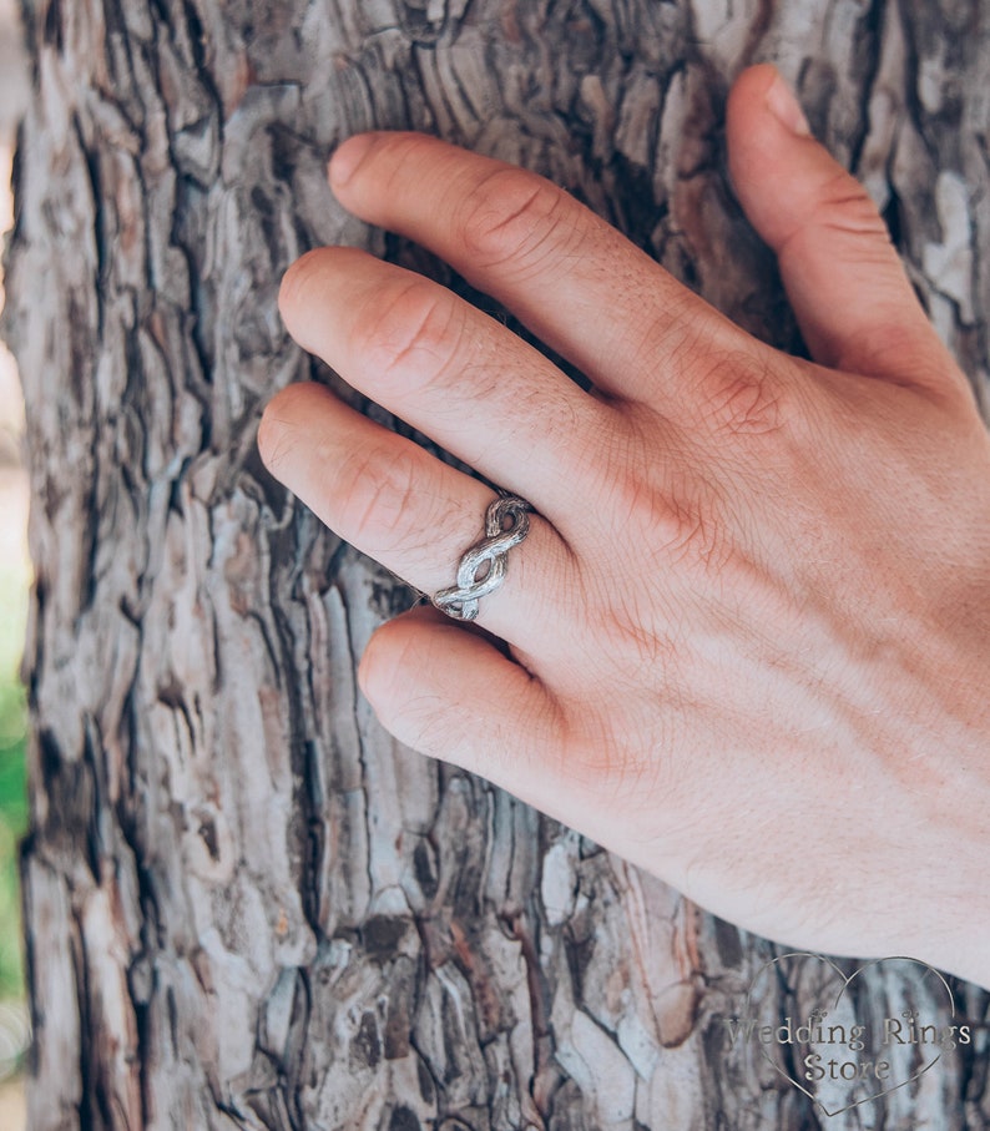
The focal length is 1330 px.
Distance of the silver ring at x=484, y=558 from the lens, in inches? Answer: 8.0in or so.
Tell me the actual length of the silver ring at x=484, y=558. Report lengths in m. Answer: Around 0.021m long.
